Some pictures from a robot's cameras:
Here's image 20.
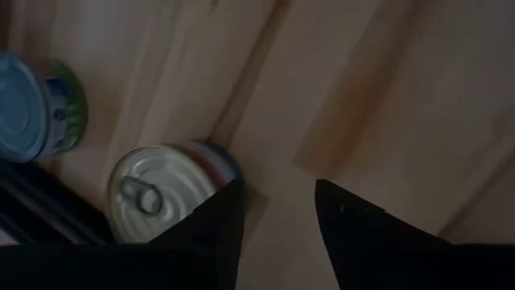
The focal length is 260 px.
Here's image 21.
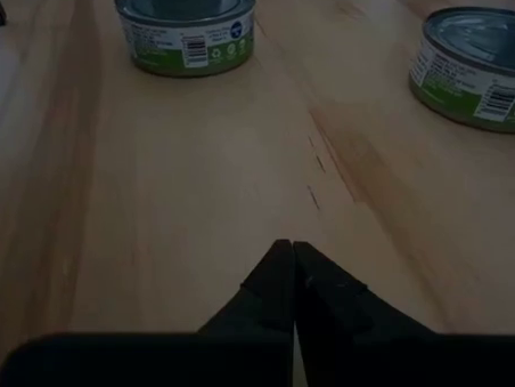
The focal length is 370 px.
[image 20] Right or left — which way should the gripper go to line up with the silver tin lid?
left
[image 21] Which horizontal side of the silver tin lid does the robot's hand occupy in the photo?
left
